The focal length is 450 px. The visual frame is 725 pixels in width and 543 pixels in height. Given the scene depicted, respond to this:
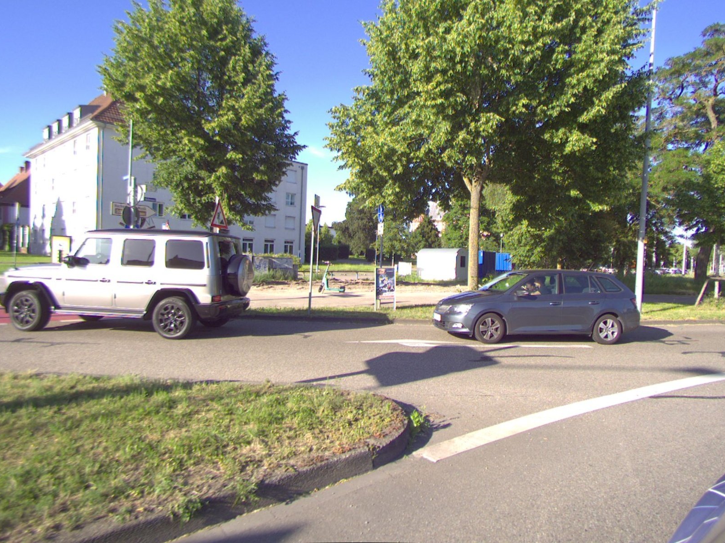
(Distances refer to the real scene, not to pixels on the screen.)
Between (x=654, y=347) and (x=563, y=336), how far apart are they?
5.31 feet

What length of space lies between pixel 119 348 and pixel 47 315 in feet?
8.40

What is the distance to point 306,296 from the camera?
16.1m

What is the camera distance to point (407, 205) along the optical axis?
15307mm

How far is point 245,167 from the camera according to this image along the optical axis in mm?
17970

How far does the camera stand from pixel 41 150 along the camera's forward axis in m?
50.0

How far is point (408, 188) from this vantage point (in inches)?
519

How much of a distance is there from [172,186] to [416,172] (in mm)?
10690

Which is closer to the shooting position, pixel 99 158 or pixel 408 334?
pixel 408 334

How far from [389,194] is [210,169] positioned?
10.9 metres

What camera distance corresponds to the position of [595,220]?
23247 mm

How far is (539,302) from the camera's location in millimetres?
8750

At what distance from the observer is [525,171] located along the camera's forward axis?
1391 centimetres

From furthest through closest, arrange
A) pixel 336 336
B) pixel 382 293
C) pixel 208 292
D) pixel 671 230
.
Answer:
pixel 671 230 > pixel 382 293 > pixel 336 336 > pixel 208 292

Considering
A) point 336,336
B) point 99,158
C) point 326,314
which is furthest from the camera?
point 99,158

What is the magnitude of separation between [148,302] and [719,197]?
18760 millimetres

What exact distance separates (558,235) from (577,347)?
1692 centimetres

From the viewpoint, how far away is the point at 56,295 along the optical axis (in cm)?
837

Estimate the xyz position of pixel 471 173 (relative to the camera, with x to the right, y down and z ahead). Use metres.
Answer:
(3.44, -2.98, 14.10)

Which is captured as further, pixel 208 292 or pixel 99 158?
pixel 99 158

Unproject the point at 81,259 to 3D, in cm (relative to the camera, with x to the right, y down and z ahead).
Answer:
(-524, -22, 840)

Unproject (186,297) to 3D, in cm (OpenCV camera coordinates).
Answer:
(-315, 45, 806)

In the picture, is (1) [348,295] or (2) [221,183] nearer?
(1) [348,295]
